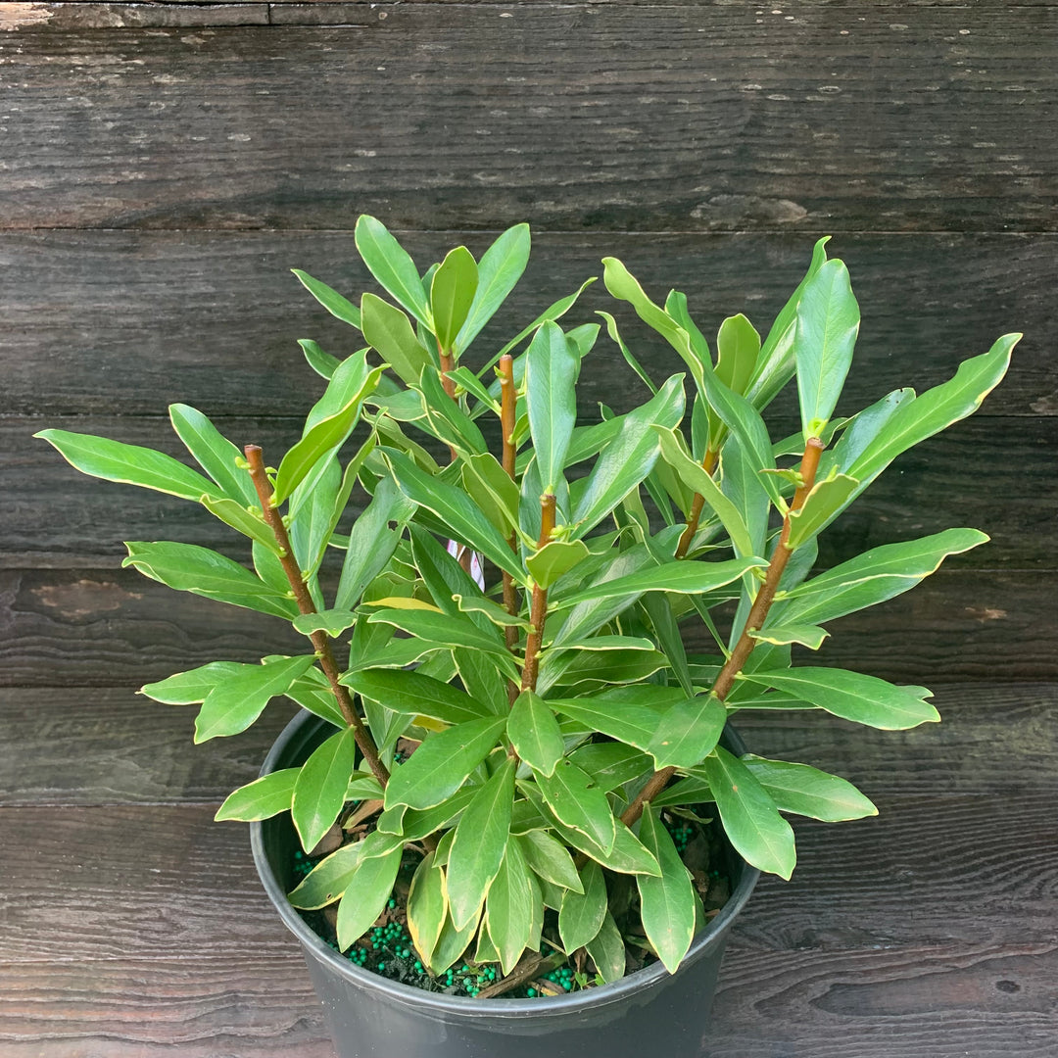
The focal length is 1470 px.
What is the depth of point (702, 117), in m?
0.91
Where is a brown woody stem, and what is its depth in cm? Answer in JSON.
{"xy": [751, 621], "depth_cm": 62.0}
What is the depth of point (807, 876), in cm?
97.3
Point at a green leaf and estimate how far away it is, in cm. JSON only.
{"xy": [668, 580], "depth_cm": 57.1}
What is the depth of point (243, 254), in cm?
95.2
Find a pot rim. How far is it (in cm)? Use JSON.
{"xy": [461, 1001], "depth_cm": 66.8}
